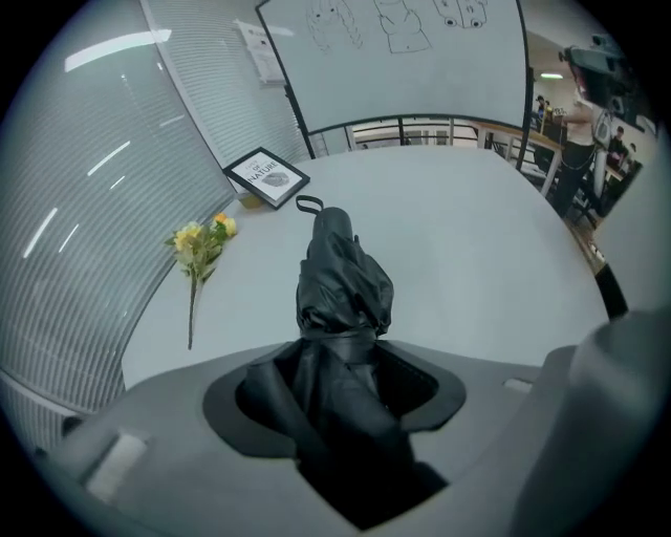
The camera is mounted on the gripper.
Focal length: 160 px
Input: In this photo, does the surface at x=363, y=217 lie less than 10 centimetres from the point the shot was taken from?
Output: No
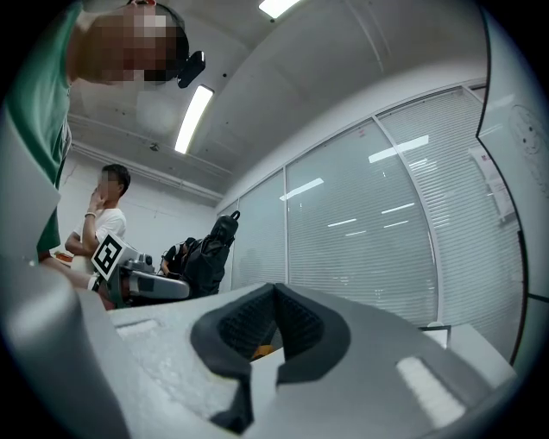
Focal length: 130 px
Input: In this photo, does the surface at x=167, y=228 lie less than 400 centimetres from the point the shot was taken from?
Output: Yes
